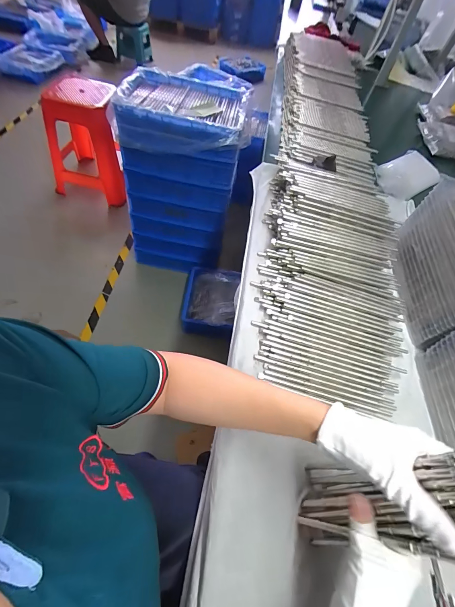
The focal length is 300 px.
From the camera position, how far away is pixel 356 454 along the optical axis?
0.854 feet

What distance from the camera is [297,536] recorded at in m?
0.354

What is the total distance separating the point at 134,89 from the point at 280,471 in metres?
1.237

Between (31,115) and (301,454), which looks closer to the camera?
(301,454)

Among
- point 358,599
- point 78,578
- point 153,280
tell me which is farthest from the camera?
point 153,280

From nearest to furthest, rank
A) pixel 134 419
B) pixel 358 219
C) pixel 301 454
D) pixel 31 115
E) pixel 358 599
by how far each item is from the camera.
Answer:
pixel 358 599 → pixel 301 454 → pixel 358 219 → pixel 134 419 → pixel 31 115

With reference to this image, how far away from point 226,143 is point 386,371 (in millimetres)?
815

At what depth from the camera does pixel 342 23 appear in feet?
5.109

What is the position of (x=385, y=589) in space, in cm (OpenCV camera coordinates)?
(13.4, 24.3, 25.2)

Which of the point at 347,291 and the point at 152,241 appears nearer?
the point at 347,291

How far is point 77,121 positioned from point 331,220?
138.0cm

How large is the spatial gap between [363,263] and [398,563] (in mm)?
455

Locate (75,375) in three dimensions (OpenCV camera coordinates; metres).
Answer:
(-0.127, 0.060, 0.248)

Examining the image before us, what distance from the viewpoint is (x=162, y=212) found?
4.015 ft

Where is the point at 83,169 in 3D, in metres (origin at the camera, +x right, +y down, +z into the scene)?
(-0.936, -0.868, 1.924)

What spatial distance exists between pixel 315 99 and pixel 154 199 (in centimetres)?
64.9

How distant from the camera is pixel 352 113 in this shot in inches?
36.17

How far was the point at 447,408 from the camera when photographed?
44.9 cm

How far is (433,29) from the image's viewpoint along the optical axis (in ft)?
4.462

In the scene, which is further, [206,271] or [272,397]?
[206,271]

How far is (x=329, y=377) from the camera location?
0.467 meters

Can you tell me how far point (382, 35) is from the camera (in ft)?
4.328

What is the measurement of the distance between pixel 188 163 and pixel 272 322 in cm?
76.6
